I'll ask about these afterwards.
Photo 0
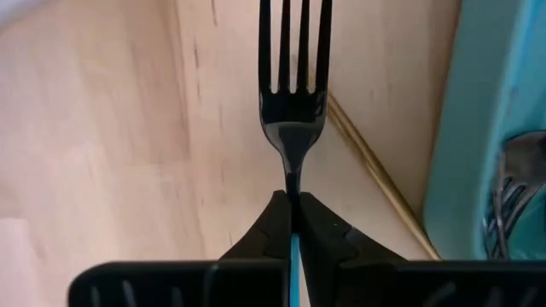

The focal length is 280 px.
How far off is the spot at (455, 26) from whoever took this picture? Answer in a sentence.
The depth is 112 mm.
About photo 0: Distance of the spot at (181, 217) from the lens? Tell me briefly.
Roughly 130 mm from the viewpoint.
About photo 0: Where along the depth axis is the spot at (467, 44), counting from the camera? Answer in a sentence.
It's 107 mm away.
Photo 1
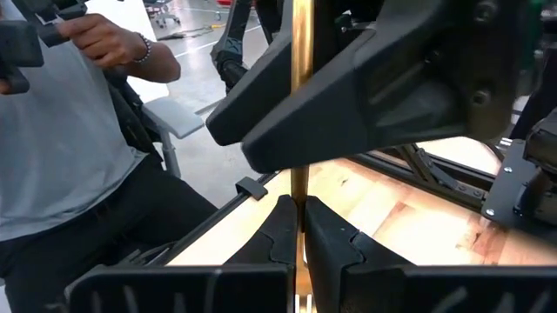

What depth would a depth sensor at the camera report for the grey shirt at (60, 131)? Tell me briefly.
About 568 mm.
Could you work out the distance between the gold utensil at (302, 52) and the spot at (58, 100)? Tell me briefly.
About 649 mm.
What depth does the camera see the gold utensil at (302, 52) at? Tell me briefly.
Estimated at 81 mm.
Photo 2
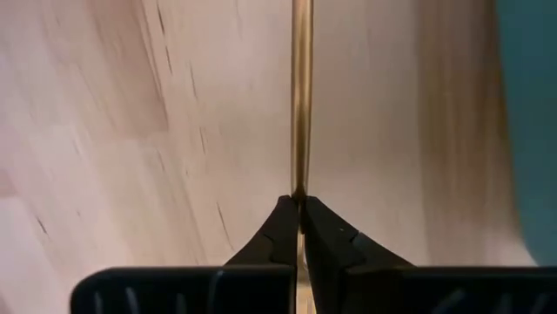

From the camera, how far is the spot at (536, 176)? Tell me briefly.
Maybe 108 mm.
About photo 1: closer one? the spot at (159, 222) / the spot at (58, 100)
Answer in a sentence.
The spot at (58, 100) is closer to the camera.
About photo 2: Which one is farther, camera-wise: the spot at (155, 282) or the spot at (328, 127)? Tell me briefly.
The spot at (328, 127), I'd say.
